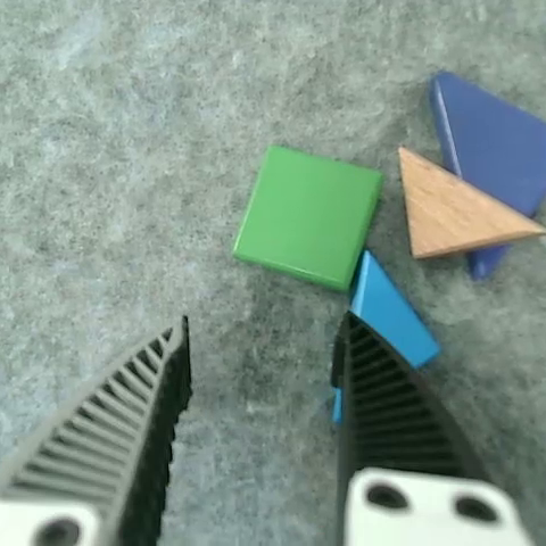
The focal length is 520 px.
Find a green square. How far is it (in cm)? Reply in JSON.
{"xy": [308, 217], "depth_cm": 13.6}
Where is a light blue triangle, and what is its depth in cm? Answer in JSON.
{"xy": [393, 320], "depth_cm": 12.7}
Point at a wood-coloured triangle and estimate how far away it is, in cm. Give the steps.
Position in the image: (452, 209)
Edge pixels: (435, 256), (474, 188)
Apparent size = sqrt((474 - 435)^2 + (256 - 188)^2) = 78 px
Actual size ≈ 1.9 cm
Depth = focal length * actual size / apparent size = 520 * 1.9 / 78 = 12.7 cm
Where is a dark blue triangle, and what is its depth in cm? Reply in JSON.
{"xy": [502, 141], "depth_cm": 13.6}
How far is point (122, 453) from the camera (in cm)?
8.6
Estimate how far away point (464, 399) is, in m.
0.133
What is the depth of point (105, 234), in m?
0.148
